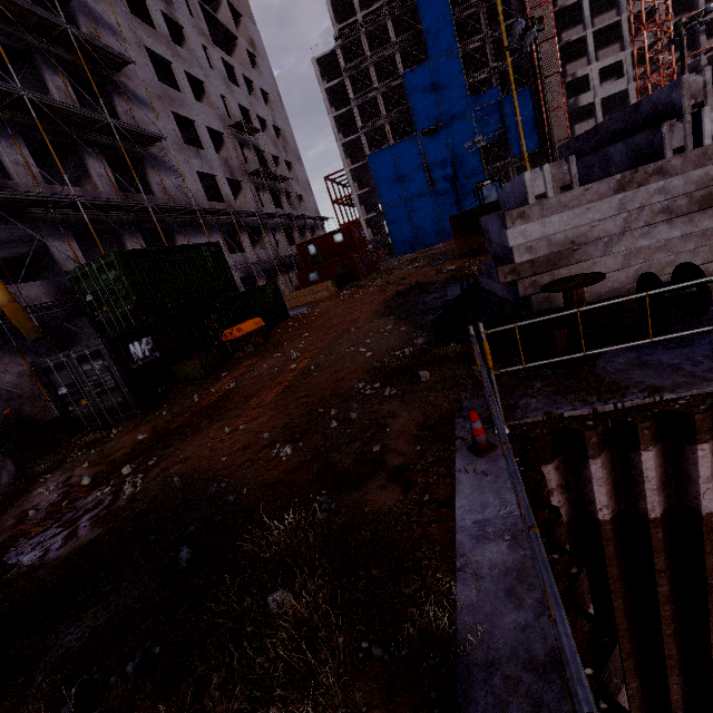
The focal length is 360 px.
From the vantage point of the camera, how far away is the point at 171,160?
23.7 meters

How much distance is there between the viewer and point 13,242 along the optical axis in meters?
17.3

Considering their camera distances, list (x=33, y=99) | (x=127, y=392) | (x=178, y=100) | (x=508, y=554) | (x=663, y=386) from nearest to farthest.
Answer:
1. (x=508, y=554)
2. (x=663, y=386)
3. (x=127, y=392)
4. (x=33, y=99)
5. (x=178, y=100)

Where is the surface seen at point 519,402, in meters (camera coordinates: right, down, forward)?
(2.22, 0.63, 4.84)

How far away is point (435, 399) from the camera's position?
5.70m

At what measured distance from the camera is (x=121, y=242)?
19469mm

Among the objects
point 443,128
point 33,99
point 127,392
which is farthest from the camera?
point 443,128

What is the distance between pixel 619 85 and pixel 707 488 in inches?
2612

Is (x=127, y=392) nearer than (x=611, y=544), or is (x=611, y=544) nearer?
(x=611, y=544)

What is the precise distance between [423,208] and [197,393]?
2106 inches

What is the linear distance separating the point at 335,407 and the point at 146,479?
12.1 ft

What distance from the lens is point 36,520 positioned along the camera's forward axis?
6.58 m

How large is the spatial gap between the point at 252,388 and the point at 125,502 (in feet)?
14.5

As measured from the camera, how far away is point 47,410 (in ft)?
44.7

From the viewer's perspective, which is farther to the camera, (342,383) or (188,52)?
(188,52)

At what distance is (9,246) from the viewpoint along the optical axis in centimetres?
1767

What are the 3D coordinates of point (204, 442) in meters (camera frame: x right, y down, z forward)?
(-3.05, 1.73, 7.14)

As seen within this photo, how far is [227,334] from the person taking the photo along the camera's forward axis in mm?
15250

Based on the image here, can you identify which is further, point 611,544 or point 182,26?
point 182,26

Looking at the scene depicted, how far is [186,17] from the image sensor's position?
29.8m

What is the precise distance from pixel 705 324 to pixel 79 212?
22.1 meters

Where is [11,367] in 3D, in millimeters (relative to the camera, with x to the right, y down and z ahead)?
(-12460, 382, 12883)

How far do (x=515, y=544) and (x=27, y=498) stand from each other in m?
9.68
